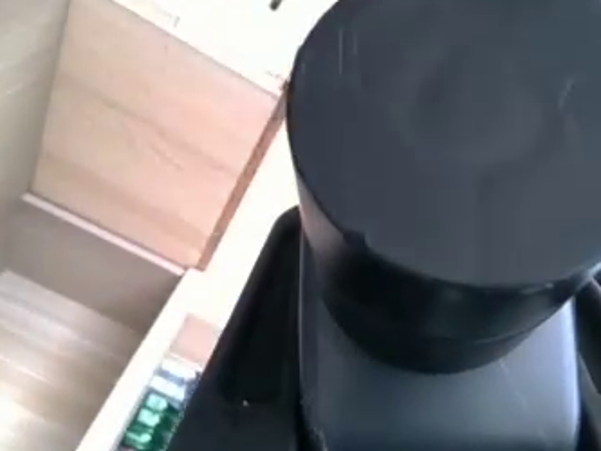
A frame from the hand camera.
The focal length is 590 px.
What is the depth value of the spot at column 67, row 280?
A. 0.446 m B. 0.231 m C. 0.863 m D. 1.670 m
C. 0.863 m
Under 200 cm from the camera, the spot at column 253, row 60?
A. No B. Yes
B. Yes
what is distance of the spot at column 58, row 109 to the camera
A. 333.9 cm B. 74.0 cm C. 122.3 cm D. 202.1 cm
B. 74.0 cm
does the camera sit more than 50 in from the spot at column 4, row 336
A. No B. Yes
A. No
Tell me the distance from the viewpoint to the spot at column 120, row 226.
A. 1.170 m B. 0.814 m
B. 0.814 m
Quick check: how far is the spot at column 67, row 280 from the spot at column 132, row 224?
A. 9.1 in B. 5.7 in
B. 5.7 in
